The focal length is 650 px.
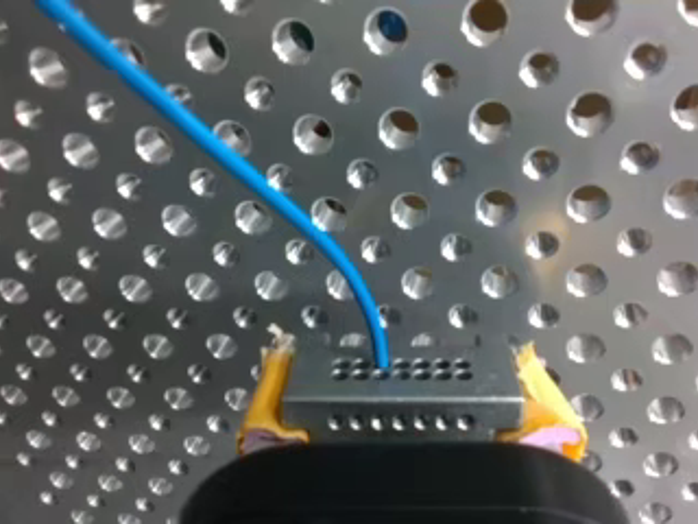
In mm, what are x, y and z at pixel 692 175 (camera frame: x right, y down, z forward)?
(72, -18, 135)

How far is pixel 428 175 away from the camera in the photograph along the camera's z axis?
149mm

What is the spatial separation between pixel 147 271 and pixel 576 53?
0.122 meters

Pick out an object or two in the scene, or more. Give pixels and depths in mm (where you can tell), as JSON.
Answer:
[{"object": "blue cable", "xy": [243, 177]}, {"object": "grey connector", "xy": [402, 394], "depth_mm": 120}]

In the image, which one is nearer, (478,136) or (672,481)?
(478,136)

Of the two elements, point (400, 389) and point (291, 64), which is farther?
point (291, 64)

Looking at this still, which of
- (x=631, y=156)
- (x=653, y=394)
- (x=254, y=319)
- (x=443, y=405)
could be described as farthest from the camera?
(x=254, y=319)

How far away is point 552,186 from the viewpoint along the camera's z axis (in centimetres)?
14.4

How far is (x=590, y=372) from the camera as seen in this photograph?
0.166 metres

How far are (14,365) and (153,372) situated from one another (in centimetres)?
4.9

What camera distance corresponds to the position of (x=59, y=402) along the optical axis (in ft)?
0.723

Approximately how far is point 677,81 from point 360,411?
0.089m

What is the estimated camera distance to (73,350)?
0.206 m

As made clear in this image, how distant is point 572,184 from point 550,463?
7.5cm

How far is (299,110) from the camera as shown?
14.9 centimetres

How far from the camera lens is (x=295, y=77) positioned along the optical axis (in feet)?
0.477

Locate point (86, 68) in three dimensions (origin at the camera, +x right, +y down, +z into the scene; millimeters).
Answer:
(-60, -44, 156)

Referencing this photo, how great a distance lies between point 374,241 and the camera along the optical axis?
164 mm
